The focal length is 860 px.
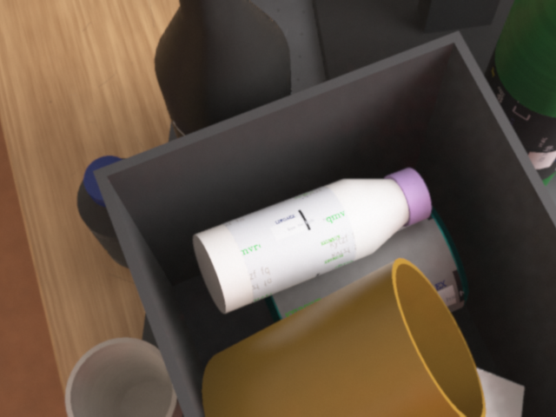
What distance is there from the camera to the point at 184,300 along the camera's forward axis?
62.7cm

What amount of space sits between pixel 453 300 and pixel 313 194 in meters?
0.11

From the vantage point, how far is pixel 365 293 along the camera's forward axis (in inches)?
15.63

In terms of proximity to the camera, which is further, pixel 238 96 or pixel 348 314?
pixel 238 96

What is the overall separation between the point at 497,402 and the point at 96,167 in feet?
0.91

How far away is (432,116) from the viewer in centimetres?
52.7

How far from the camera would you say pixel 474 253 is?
550 millimetres

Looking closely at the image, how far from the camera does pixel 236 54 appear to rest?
0.44 metres

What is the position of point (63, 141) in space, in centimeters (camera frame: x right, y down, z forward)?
(-16.6, -5.2, 67.6)

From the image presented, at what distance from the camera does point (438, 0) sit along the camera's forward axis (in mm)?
642

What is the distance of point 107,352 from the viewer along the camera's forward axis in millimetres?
532

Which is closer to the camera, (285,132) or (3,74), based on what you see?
(285,132)

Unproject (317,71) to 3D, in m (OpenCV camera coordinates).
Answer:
(0.032, -0.109, 0.689)

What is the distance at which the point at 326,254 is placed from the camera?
1.456ft

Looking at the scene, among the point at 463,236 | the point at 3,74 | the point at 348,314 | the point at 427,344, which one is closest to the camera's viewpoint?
the point at 348,314

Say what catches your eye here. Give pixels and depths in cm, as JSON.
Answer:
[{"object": "bottle", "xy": [306, 236], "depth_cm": 43.8}]

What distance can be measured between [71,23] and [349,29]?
226 mm

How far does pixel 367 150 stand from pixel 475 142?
86 mm
